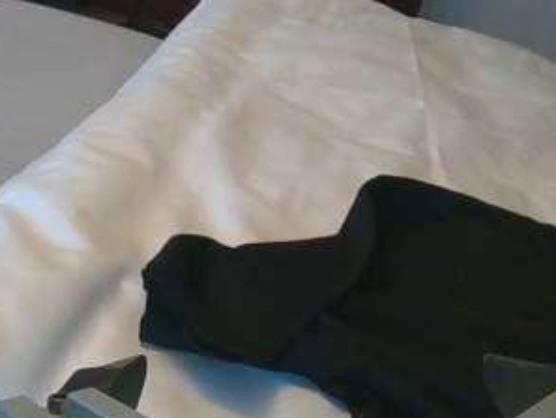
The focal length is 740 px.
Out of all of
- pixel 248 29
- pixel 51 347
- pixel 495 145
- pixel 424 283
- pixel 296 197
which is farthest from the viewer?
pixel 248 29

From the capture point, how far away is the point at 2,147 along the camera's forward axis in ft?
2.851

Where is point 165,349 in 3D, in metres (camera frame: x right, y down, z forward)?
(-0.051, 0.064, 0.339)

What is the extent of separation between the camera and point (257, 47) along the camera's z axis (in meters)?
0.922

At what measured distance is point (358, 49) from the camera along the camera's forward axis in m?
0.985

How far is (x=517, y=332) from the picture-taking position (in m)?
0.416

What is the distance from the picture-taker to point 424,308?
0.413 metres

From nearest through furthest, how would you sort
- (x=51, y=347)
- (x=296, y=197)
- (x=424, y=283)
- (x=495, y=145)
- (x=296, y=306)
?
(x=51, y=347) → (x=296, y=306) → (x=424, y=283) → (x=296, y=197) → (x=495, y=145)

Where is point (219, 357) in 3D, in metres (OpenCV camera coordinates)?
(-0.025, 0.065, 0.328)

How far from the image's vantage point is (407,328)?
38.7 cm

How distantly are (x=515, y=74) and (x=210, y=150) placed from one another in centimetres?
74.4

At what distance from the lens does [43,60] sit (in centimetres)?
118.5

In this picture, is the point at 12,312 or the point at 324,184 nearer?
the point at 12,312

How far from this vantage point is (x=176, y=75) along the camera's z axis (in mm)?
731

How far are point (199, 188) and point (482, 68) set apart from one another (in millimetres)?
754

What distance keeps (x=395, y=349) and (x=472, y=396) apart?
41mm

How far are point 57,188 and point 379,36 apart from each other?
75.3cm

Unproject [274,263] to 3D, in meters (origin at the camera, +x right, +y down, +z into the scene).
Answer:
(-0.002, 0.027, 0.376)

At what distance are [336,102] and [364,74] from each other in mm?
131

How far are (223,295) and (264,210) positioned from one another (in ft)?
0.508

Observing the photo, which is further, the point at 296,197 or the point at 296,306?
the point at 296,197

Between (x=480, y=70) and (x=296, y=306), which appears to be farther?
(x=480, y=70)

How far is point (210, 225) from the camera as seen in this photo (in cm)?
46.0
